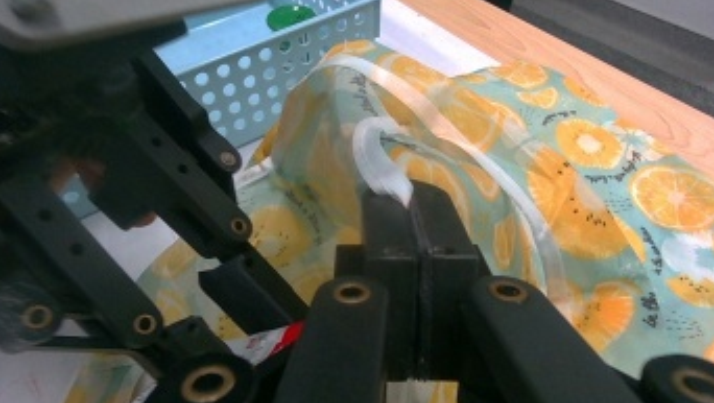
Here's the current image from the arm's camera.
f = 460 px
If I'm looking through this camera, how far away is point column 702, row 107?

Maybe 126.6 centimeters.

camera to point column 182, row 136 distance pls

Estimated at 12.8 centimeters.

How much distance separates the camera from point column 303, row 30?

Looks like 29.8 centimeters.

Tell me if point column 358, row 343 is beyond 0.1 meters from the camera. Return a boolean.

false

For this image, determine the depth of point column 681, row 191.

The depth is 28.0 centimeters.

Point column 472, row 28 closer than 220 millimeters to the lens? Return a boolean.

false

